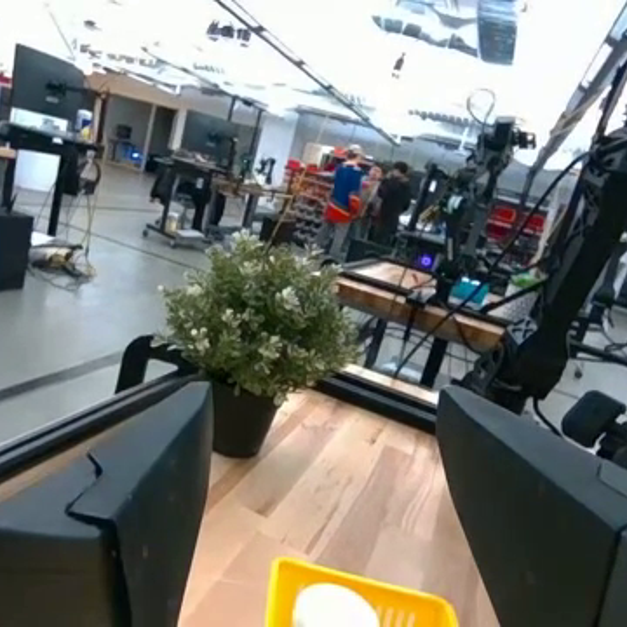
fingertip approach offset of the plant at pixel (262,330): 37.1 cm
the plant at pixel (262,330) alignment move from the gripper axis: left: 3.0 cm, down: 12.5 cm
